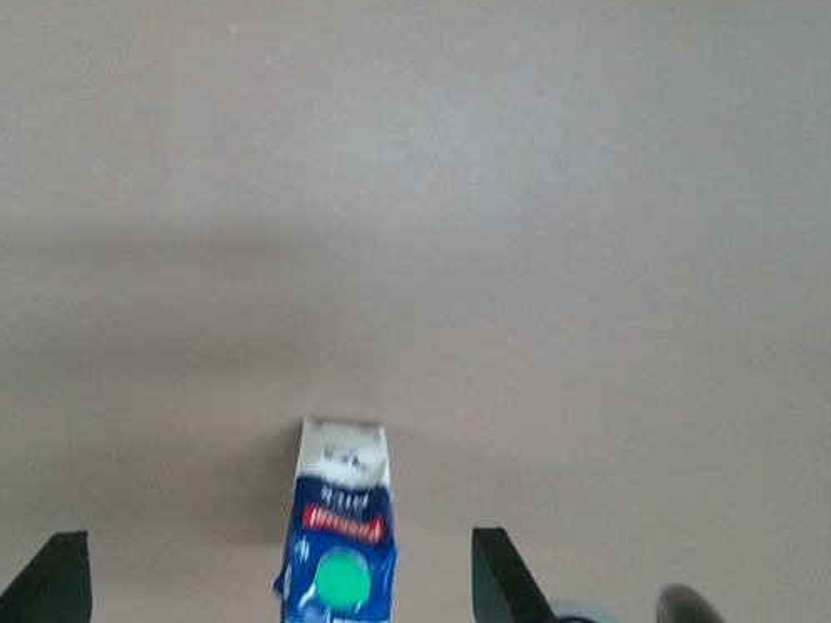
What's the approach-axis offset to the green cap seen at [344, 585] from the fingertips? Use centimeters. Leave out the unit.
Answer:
22.6
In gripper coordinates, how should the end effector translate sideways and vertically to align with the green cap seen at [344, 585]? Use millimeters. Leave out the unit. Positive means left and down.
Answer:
-26, 144
